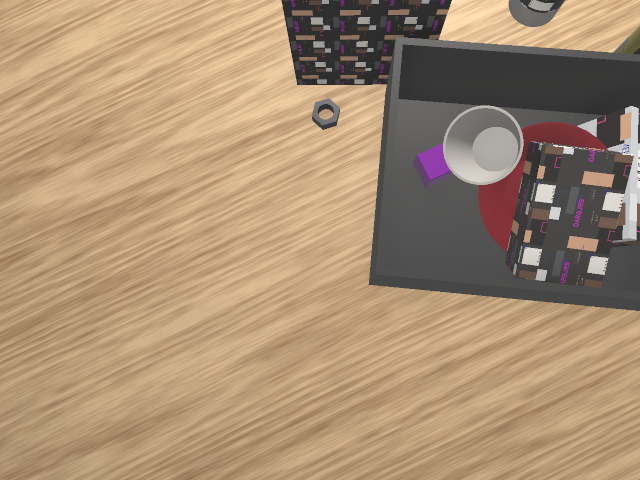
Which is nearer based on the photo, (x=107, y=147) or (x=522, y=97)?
(x=522, y=97)

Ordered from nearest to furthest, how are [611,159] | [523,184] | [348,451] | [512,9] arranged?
[611,159]
[523,184]
[348,451]
[512,9]

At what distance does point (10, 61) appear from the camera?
0.893 meters

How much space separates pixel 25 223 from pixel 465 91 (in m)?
0.695

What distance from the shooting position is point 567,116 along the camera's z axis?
83.9 centimetres

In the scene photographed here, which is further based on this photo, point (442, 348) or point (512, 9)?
point (512, 9)

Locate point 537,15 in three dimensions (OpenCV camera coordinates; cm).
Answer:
(32.9, -34.0, 83.5)

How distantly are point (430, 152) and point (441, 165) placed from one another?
0.025 metres

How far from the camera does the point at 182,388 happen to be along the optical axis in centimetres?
80.3

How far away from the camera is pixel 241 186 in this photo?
84.6cm

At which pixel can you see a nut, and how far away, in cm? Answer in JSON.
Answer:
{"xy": [321, 107], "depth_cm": 84.7}

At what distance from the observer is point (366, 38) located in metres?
0.723

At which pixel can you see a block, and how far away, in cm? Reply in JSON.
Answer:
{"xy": [432, 166], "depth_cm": 79.2}

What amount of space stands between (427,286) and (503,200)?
155 millimetres

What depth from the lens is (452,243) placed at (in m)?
0.817

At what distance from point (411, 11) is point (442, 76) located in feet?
0.428

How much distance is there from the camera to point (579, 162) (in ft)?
2.079

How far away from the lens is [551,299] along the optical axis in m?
0.749

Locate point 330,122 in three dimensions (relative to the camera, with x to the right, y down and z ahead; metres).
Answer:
(0.016, -0.178, 0.835)
